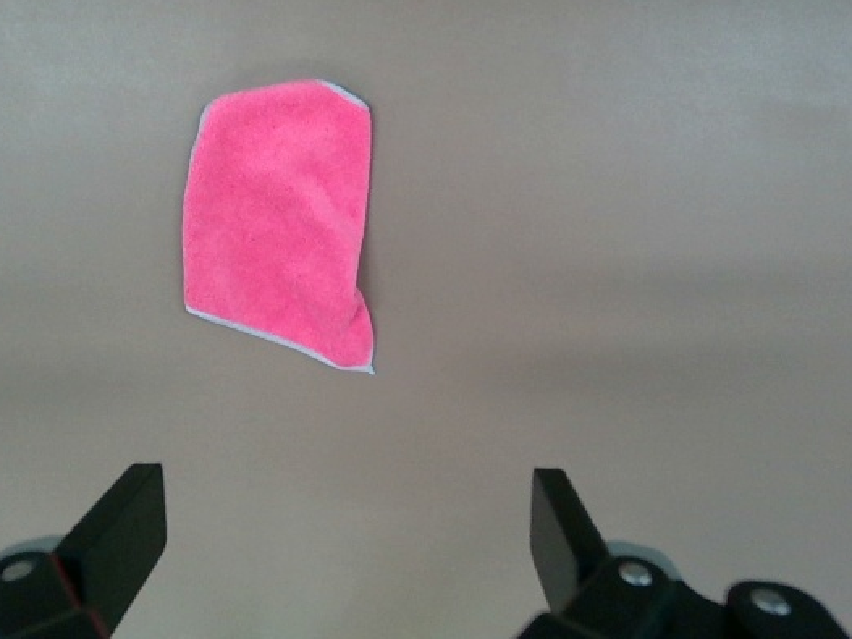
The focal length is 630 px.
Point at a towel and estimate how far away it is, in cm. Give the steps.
Position in the image: (278, 181)
Edge pixels: (276, 86), (278, 342)
Size in pixels = sqrt((278 - 276)**2 + (342 - 86)**2) = 256 px
Physical size ~ 23.1 cm
Distance = focal length * physical size / size in pixels = 630 * 23.1 / 256 = 56.8 cm
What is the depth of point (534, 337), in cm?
58.9
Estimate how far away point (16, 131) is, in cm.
54.8
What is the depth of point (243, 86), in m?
0.546
